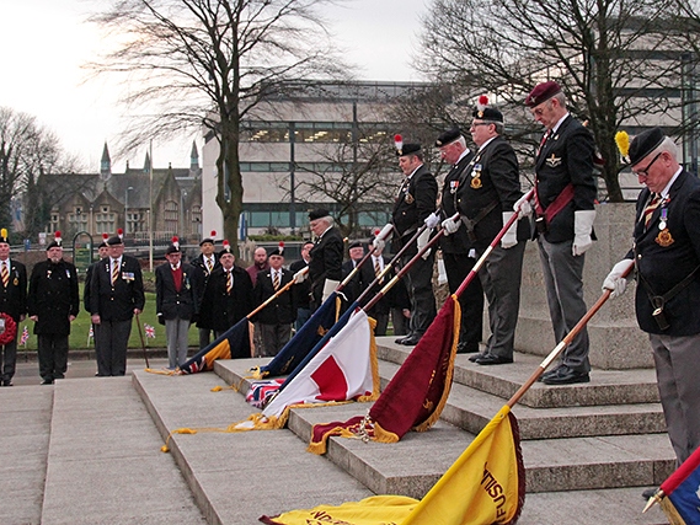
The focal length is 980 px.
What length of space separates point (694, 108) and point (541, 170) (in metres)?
29.5

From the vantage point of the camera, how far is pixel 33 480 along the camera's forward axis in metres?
7.66

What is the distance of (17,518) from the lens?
6.52m

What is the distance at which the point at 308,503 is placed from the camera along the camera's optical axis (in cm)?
571

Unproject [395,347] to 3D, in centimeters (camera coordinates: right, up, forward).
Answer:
(48, -89, 1025)

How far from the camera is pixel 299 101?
3113 centimetres

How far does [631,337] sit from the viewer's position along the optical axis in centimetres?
791

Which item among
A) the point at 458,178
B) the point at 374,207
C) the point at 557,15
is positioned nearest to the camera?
the point at 458,178

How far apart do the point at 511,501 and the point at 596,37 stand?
1009 inches

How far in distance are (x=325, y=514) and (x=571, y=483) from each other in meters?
1.49

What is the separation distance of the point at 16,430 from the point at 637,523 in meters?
6.80

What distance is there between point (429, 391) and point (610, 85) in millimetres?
22251

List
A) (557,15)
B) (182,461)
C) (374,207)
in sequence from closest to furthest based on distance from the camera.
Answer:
1. (182,461)
2. (557,15)
3. (374,207)

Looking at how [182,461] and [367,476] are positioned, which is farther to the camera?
[182,461]

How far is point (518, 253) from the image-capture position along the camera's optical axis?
8072 mm

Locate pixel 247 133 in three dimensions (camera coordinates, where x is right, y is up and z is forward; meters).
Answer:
(-3.72, 4.71, 35.82)

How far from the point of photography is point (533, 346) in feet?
29.7

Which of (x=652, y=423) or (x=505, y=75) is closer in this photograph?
(x=652, y=423)

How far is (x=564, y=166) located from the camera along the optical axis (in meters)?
7.00

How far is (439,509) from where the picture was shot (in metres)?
4.78

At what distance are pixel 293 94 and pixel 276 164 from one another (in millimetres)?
33411

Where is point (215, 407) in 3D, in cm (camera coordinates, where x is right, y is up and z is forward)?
(-128, -138, 937)

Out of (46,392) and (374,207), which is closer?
(46,392)
